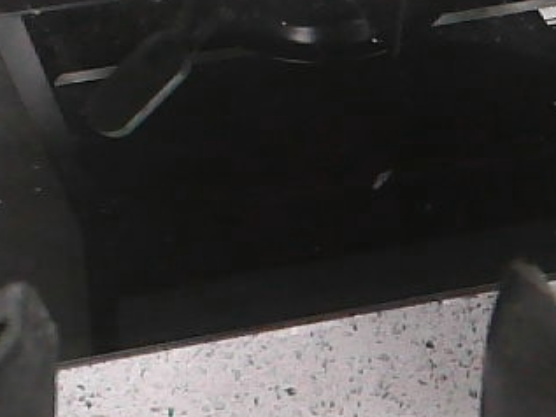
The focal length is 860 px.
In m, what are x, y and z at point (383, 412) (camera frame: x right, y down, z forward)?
(0.033, 0.064, 0.274)

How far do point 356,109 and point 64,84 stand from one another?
0.114 meters

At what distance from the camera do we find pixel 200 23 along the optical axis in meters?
0.348

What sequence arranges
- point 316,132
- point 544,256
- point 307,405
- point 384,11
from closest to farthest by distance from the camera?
point 307,405 < point 544,256 < point 316,132 < point 384,11

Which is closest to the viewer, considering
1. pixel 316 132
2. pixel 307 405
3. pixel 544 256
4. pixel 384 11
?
pixel 307 405

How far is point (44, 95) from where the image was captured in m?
0.332

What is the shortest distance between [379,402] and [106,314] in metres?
0.094

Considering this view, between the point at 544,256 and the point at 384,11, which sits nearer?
the point at 544,256

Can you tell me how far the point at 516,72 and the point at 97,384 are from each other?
0.193 m

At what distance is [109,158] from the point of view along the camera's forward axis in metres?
0.319

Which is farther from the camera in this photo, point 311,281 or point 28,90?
point 28,90

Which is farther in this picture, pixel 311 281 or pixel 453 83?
pixel 453 83

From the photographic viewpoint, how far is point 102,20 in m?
0.350

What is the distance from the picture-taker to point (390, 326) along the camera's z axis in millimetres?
287

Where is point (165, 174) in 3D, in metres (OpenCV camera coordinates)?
(-0.041, -0.013, 0.315)

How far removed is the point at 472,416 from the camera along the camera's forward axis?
0.273 metres

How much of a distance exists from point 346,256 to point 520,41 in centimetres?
11.8

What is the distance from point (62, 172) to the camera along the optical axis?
31.6 cm

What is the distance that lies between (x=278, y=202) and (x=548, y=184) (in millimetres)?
97

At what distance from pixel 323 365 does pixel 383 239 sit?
0.049 metres

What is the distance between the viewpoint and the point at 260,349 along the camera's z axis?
0.933 feet

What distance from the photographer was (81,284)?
0.295 meters

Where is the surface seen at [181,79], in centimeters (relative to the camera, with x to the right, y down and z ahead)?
(-3.8, -5.0, 33.4)
